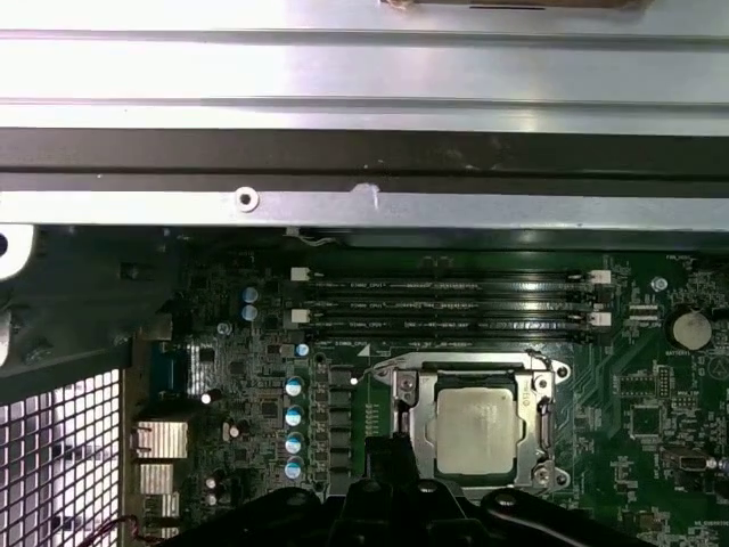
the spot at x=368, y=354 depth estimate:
9.2 inches
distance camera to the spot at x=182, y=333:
9.0 inches
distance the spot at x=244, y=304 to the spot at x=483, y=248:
5.0 inches
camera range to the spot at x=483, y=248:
9.1 inches
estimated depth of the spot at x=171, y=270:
7.2 inches
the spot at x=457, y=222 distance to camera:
3.4 inches
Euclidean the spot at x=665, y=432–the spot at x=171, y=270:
10.1 inches
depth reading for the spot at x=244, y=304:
9.2 inches
